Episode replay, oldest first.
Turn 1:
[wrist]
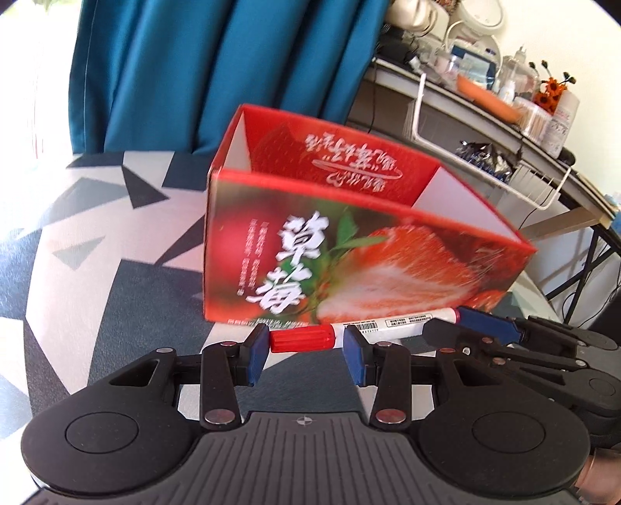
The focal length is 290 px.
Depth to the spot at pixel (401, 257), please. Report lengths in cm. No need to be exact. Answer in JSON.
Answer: {"result_cm": 20}
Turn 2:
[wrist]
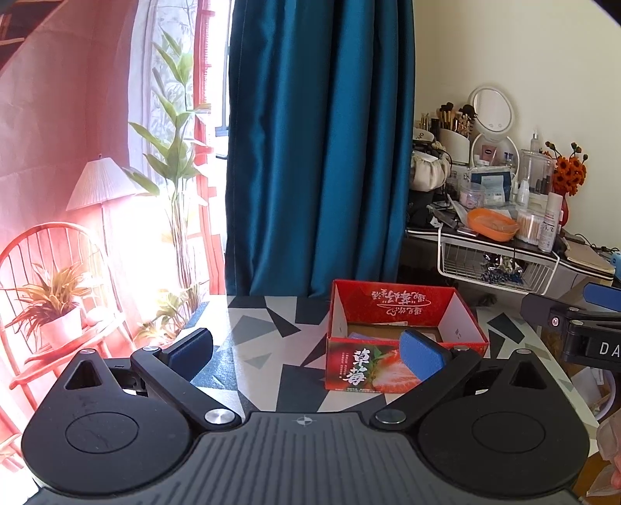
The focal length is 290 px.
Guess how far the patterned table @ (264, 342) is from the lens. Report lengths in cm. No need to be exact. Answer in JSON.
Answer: {"result_cm": 65}
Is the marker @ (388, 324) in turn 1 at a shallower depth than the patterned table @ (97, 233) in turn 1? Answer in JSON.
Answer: {"result": true}
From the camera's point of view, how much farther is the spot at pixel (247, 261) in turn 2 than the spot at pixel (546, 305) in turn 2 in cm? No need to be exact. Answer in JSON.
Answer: {"result_cm": 66}
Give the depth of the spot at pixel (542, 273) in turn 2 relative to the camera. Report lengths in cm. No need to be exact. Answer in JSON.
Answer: {"result_cm": 60}
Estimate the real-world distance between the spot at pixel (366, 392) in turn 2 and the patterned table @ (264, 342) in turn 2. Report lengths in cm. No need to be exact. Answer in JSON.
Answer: {"result_cm": 27}
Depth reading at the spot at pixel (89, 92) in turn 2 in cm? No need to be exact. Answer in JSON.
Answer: {"result_cm": 50}
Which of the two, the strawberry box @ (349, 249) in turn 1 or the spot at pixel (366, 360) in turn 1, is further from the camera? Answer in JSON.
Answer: {"result": "strawberry box @ (349, 249) in turn 1"}
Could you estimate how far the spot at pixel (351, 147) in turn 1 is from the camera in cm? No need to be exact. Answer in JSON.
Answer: {"result_cm": 37}
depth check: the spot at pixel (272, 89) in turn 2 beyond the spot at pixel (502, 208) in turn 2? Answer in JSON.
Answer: {"result": false}
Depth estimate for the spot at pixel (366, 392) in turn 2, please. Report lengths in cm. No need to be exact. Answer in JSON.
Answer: {"result_cm": 51}
